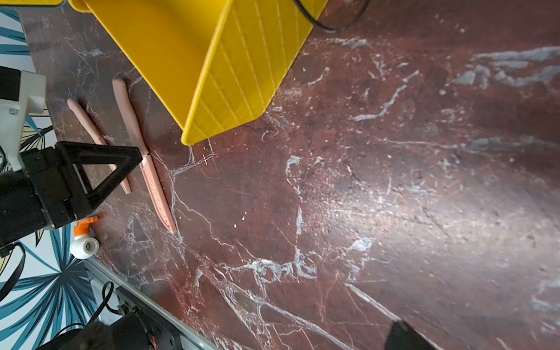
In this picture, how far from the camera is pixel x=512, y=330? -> about 156 mm
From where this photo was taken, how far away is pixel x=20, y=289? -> about 578 mm
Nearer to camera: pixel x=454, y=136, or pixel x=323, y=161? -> pixel x=454, y=136
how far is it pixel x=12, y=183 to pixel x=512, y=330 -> about 342 mm
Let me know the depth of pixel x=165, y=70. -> about 181 mm
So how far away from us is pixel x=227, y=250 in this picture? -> about 283 mm
